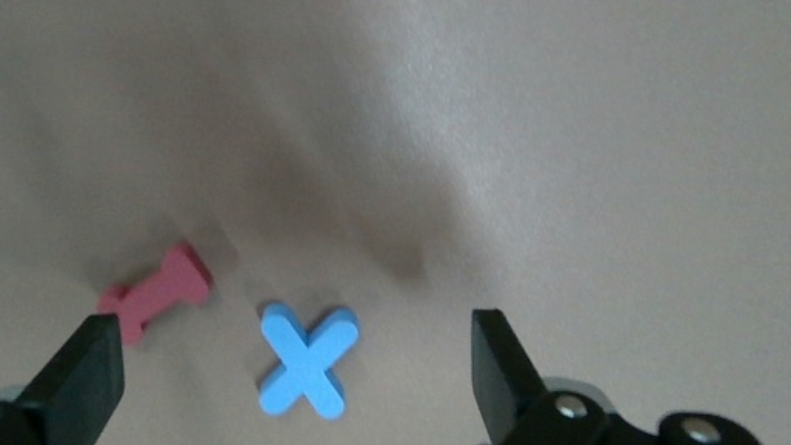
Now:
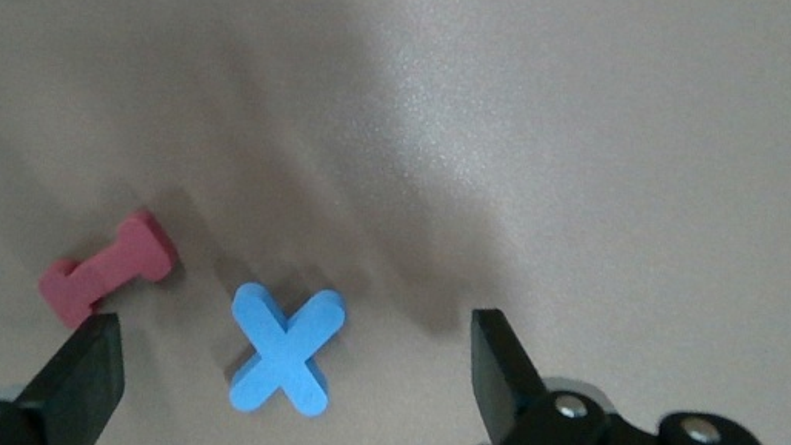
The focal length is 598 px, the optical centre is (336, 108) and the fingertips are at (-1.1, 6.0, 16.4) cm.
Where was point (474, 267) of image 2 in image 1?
[471, 262]
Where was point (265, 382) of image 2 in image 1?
[290, 390]
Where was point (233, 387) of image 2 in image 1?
[262, 394]
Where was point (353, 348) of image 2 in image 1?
[365, 359]
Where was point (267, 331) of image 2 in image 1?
[291, 345]
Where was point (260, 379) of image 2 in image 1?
[286, 387]
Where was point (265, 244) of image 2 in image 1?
[288, 269]
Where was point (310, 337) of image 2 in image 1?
[328, 351]
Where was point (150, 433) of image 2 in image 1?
[193, 435]
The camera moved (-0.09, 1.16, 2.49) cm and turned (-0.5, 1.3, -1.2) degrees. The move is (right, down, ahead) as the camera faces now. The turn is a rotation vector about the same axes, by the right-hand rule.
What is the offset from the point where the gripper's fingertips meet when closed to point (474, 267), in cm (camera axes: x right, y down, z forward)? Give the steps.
Same point in image 1: (471, 262)
Lens distortion: small
Without the rotation = (471, 262) rotated by (0.5, -1.3, 1.2) degrees = (453, 258)
Parallax in x = 453 - 474 = -21 px
Pixels from centre = 453 - 336 = 117 px
Depth = (focal length · move right - pixels from centre · move ahead) / parallax = (598 · (-0.09) - 117 · 2.49) / (-21) = (-53.82 - 291.33) / (-21) = -345.15 / (-21) = 16.4 cm
Right of the camera = (x - centre x) · depth / focal length = (474 - 336) · 16.4 / 598 = 3.8 cm
Down from the camera = (y - centre y) · depth / focal length = (267 - 108) · 16.4 / 598 = 4.4 cm
From the fingertips = (right, down, depth) - fingertips = (3.8, 4.4, 16.4) - (-1.1, 6.0, 16.4) = (4.9, -1.6, 0.0) cm
Between the fingers? maybe
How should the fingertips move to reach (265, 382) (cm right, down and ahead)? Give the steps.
Same point in image 1: (290, 390)
Lens distortion: small
Without the rotation = (290, 390) rotated by (0.5, -1.3, 1.2) degrees = (271, 383)
Parallax in x = 271 - 265 = 6 px, too small to triangulate
Depth by eye ≈ 15.2 cm
Right of the camera = (x - centre x) · depth / focal length = (265 - 336) · 15.2 / 598 = -1.8 cm
Down from the camera = (y - centre y) · depth / focal length = (382 - 108) · 15.2 / 598 = 7.0 cm
From the fingertips = (right, down, depth) - fingertips = (-1.8, 7.0, 15.2) - (-1.1, 6.0, 16.4) = (-0.7, 1.0, -1.2) cm
Between the fingers? yes
